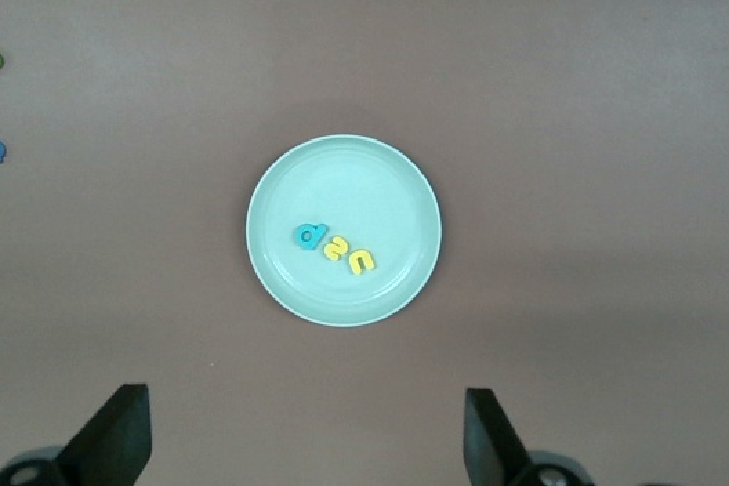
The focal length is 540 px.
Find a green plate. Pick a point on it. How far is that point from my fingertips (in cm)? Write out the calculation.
Where the fingertips would meet: at (312, 399), depth ≈ 16.4 cm
Green plate: at (358, 182), depth ≈ 55.5 cm
Forward = object depth - fingertip depth = 55.5 - 16.4 = 39.1 cm
Right of the fingertips ≈ 2.2 cm
Down from the fingertips ≈ -8.3 cm
Total distance = √(forward² + right² + down²) = √(39.1² + 2.2² + (-8.3)²) = 40.0 cm
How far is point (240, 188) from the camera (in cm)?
56.5
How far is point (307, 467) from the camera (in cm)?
60.6
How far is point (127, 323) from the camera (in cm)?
58.7
